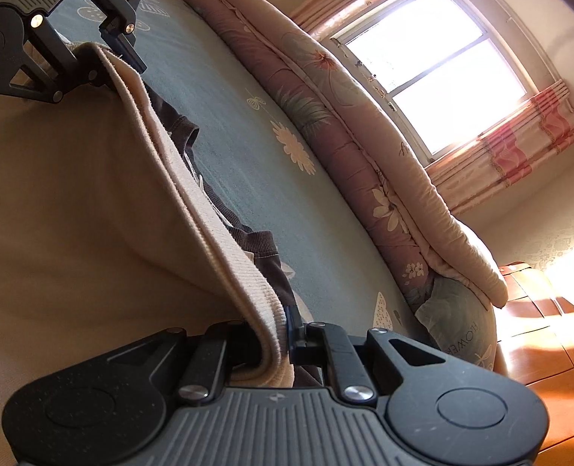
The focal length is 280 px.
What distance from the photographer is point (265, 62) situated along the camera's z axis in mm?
700

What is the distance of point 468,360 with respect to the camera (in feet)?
1.850

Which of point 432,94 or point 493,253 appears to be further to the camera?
point 432,94

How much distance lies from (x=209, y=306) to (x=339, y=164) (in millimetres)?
637

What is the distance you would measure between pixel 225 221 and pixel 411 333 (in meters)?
0.534

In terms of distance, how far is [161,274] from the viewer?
5.17 inches

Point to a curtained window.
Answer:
[436, 72]

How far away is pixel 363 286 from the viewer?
479 mm

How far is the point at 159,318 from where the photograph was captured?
4.96 inches

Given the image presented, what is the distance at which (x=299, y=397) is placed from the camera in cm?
5.5

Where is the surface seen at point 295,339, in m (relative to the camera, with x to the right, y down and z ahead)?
(0.004, 0.039, 0.098)

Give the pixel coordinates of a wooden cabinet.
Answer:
[541,327]

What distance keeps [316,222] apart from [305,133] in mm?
351

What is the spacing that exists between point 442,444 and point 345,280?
40.4 centimetres

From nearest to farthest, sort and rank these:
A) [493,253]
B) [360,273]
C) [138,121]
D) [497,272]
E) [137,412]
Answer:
1. [137,412]
2. [138,121]
3. [360,273]
4. [497,272]
5. [493,253]

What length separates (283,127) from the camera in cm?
61.5

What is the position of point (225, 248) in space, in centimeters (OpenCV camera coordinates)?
(-2.1, 0.5, 9.4)

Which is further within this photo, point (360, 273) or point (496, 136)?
point (496, 136)

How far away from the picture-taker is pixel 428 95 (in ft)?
6.379
